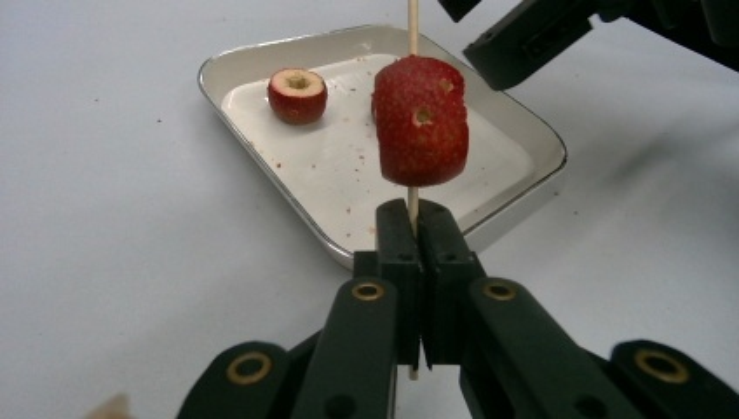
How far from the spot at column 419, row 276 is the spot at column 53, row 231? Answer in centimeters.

about 13.6 cm

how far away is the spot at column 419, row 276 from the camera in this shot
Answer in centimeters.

about 7.8 cm

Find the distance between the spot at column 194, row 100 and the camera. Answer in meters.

about 0.193 m

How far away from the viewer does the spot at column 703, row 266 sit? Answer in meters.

about 0.188 m

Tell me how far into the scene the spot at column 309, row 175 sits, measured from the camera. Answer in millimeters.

about 171 mm

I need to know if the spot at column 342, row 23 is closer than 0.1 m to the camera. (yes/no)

no

